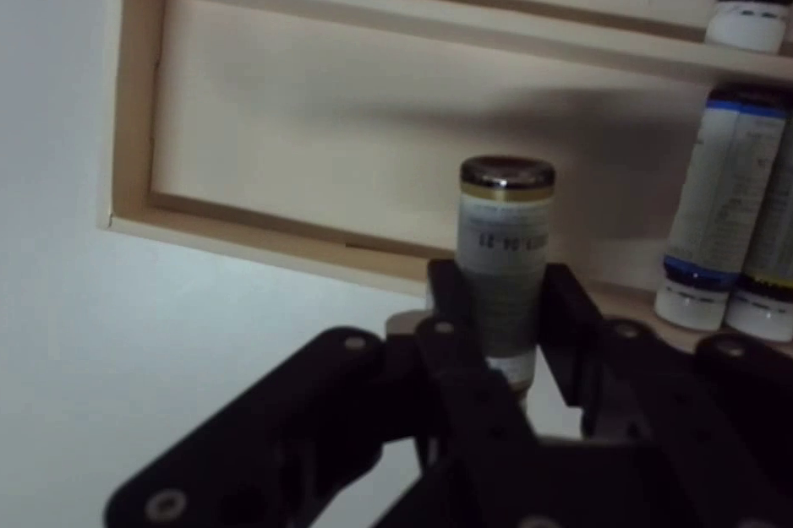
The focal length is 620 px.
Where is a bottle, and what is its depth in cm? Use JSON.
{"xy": [741, 128], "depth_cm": 19.2}
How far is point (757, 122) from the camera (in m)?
0.191
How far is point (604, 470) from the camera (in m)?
0.091
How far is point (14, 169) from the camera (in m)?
0.252
